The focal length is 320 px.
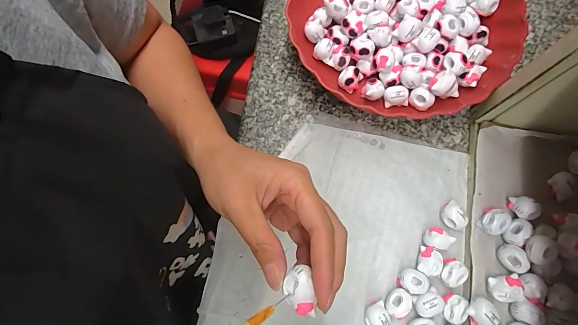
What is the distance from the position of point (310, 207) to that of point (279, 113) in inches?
7.84

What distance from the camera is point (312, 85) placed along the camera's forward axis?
372 millimetres

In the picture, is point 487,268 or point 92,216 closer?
point 92,216

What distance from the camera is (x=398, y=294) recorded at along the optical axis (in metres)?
0.297

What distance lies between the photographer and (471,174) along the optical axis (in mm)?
335

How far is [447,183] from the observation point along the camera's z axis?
337 mm

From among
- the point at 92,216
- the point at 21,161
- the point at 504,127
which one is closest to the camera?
the point at 21,161

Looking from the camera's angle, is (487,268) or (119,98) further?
(487,268)

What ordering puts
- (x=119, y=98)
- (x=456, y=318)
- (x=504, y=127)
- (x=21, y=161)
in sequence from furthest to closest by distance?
(x=504, y=127), (x=456, y=318), (x=119, y=98), (x=21, y=161)

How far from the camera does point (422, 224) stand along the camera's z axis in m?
0.326

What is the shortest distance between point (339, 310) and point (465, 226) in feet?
0.477

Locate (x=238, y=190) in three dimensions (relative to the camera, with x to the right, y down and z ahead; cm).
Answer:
(-3.0, 1.7, 19.5)

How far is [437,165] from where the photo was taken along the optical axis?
13.45 inches

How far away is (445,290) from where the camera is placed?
30.6 cm

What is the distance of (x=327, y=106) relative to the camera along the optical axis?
365 mm

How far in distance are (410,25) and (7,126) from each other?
1.128ft

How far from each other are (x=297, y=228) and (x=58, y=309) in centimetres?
14.4

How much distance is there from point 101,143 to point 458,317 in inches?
12.37

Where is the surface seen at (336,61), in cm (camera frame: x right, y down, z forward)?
(5.3, -11.1, 35.9)

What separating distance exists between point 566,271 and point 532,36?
0.266m

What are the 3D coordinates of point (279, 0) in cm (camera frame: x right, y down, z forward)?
(-1.2, -20.3, 40.6)

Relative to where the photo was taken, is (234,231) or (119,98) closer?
(119,98)

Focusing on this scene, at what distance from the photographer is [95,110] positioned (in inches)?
7.46
